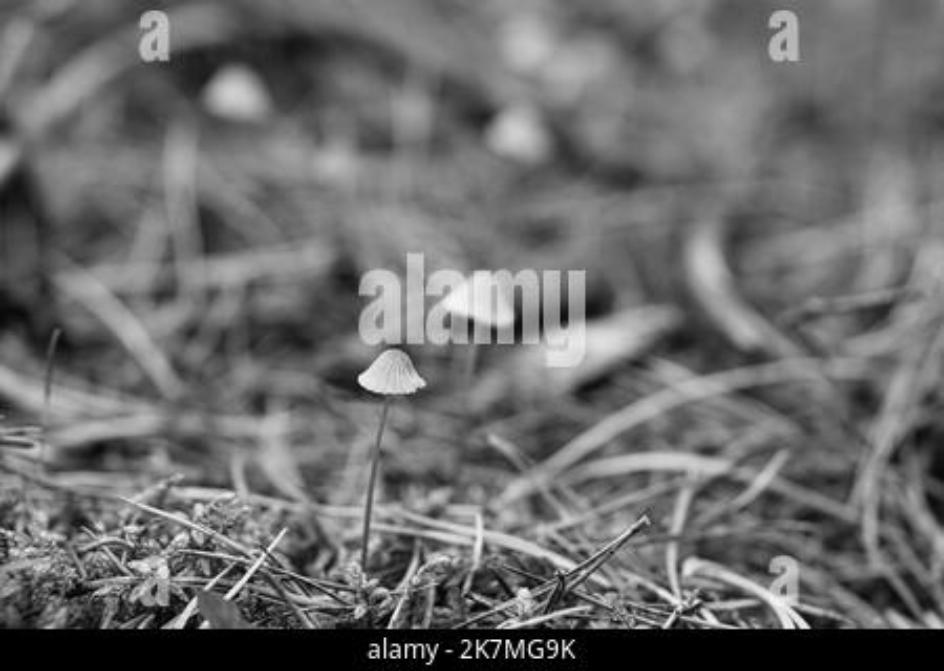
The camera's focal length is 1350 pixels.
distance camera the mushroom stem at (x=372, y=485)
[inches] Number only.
10.8
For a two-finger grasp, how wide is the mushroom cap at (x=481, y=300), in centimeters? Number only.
1.7
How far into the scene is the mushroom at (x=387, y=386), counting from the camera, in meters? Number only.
0.275
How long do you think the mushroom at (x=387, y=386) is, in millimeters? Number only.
46
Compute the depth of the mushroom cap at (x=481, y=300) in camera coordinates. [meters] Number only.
0.337
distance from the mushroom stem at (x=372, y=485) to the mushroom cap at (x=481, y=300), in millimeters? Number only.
77
